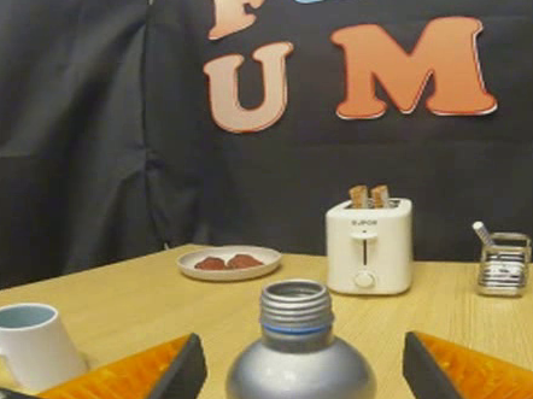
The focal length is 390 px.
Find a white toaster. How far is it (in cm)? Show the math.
Position in the image: (363, 232)
Endpoints: (327, 246), (410, 246)
Size in pixels = 410 - 327 = 83 px
Actual size ≈ 13.0 cm
Distance from the camera = focal length × actual size / size in pixels = 390 × 13.0 / 83 = 61.1 cm
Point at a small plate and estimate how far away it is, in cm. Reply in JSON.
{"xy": [240, 274], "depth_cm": 70.3}
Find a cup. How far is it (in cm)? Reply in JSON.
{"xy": [36, 330], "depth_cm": 29.7}
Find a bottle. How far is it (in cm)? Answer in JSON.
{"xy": [299, 376], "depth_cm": 16.0}
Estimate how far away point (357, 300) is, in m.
0.59
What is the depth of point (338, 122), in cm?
91.6
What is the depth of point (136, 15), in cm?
108.6
